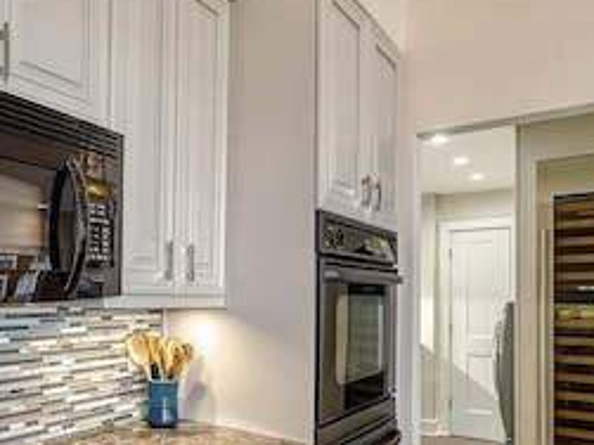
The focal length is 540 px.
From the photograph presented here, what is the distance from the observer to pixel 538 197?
3.48 metres

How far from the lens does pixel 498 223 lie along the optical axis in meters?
5.66

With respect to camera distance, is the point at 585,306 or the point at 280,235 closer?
the point at 280,235

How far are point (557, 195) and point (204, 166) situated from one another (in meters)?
2.30

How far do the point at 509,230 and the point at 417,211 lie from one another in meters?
3.22

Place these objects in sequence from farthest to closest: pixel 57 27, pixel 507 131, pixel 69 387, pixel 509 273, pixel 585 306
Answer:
pixel 509 273 > pixel 507 131 > pixel 585 306 > pixel 69 387 > pixel 57 27

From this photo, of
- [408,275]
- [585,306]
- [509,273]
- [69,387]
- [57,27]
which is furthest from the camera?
[509,273]

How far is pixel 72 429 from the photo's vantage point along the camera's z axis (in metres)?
1.61

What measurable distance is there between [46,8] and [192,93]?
24.3 inches

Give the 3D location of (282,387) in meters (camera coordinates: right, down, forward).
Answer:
(-0.06, 0.56, 1.80)

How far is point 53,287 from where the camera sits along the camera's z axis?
1172 millimetres

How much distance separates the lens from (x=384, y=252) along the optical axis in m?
2.33

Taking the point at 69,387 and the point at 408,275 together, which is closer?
the point at 69,387

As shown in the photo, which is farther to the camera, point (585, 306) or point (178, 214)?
point (585, 306)

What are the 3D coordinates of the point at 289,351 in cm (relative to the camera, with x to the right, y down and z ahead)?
(-4, 43, 180)

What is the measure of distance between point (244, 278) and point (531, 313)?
6.97 ft

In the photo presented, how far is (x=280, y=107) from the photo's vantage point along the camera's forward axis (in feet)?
6.43

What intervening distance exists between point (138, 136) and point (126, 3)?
378 millimetres

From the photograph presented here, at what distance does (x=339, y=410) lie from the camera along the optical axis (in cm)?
189

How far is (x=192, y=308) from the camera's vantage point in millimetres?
1885

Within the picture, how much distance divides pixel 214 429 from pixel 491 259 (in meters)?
4.29

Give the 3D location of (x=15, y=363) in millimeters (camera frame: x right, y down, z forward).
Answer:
(-841, 415, 1431)

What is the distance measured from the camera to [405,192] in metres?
2.65
